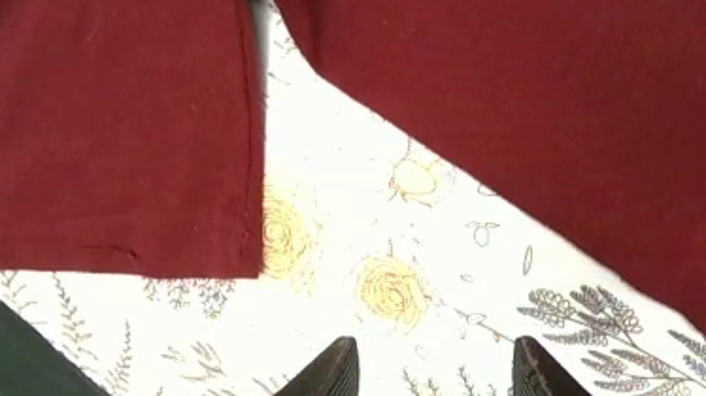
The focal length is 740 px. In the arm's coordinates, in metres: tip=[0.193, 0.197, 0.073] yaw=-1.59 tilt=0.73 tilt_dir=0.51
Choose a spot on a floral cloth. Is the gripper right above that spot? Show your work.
Floral cloth: at (391, 249)
Where the gripper would land: (530, 275)
Offset right in the image ≈ -0.043 m
Offset up in the image ≈ 0.003 m
Image right, in the arm's axes = (cos(yaw), sin(yaw)) = (cos(-1.59), sin(-1.59)) = (-0.019, -1.000)
Image up, in the arm's axes = (-sin(yaw), cos(yaw)) = (1.000, -0.019)
Move = offset right × image right + offset up × image up = -0.043 × (-0.019, -1.000) + 0.003 × (1.000, -0.019) = (0.004, 0.043) m
New position = tip + move = (0.193, 0.197) + (0.004, 0.043) = (0.197, 0.240) m
Distance to move = √(0.004² + 0.043²) = 0.043 m
Lined up (within 0.02 m)? 0.043 ≥ 0.02, so no
